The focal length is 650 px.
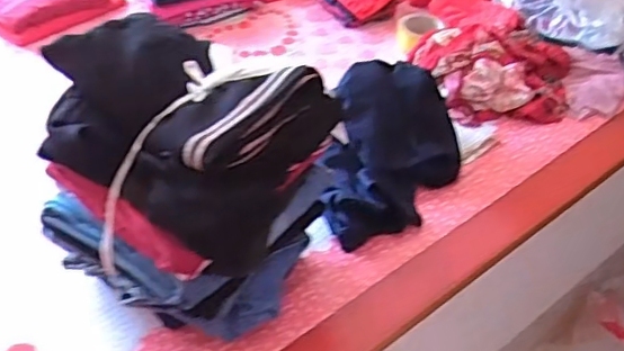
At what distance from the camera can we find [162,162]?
616 mm

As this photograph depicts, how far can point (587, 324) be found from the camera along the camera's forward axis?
1.411 metres

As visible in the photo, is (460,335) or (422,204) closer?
(422,204)

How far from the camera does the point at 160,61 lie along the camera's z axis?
69.0cm

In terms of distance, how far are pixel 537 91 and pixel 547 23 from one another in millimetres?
200

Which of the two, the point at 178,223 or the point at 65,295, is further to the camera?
the point at 65,295

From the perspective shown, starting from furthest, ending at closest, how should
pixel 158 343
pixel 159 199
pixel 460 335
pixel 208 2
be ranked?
1. pixel 208 2
2. pixel 460 335
3. pixel 158 343
4. pixel 159 199

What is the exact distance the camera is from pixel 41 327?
2.713 ft

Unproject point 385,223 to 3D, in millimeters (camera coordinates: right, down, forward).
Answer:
(102, 66, 896)

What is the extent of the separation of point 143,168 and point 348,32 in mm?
768

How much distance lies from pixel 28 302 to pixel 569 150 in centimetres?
82.3

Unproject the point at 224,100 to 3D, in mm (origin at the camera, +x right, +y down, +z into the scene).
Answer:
(-88, -76, 660)

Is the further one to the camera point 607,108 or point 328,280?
point 607,108

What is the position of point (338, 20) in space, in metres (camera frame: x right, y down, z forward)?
(0.054, -0.317, 1.331)

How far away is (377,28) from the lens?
4.408ft

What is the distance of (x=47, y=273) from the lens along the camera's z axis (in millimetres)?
904

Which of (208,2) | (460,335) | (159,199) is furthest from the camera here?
(208,2)

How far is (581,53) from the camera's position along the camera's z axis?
3.891ft

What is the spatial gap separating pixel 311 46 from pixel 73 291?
2.140 ft

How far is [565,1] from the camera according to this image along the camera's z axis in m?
1.180

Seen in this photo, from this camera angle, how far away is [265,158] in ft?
2.214

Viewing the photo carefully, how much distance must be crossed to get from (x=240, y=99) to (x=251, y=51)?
640mm

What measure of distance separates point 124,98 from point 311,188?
0.789 feet
